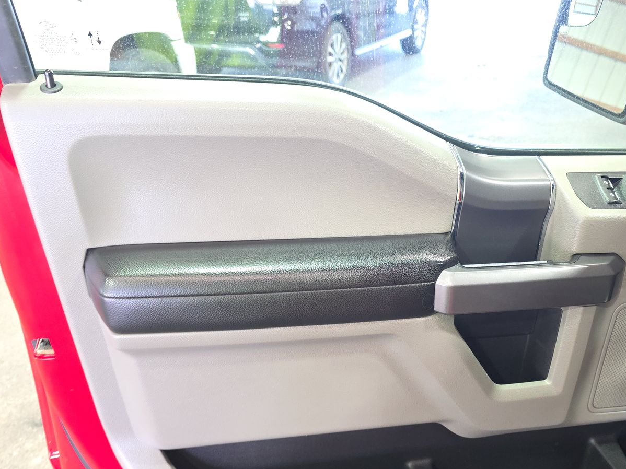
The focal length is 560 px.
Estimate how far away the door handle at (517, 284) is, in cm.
73.2
